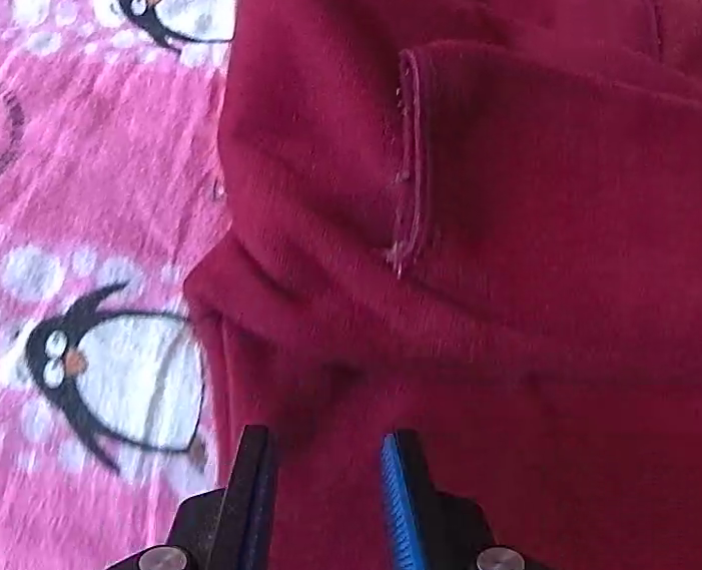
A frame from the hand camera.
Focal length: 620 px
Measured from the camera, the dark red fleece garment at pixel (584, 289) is 17.7 cm away.
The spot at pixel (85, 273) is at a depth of 16.6 cm.
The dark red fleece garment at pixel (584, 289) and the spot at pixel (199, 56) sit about 15.0 cm from each other.
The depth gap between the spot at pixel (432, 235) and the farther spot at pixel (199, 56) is 3.5 cm.
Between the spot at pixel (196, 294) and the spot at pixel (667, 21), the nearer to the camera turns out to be the spot at pixel (196, 294).
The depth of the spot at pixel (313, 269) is 16.2 cm.
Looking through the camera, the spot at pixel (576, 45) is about 20.9 cm away.
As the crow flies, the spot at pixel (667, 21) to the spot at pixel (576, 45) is 5.3 cm.
